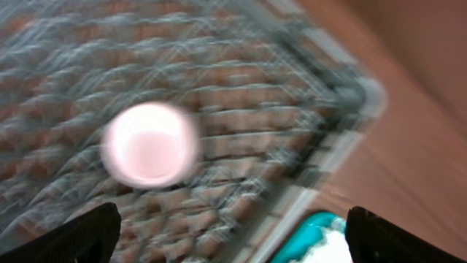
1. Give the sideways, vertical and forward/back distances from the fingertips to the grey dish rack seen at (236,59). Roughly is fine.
0 cm to the right, 1 cm up and 32 cm forward
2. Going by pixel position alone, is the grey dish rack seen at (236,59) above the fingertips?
yes
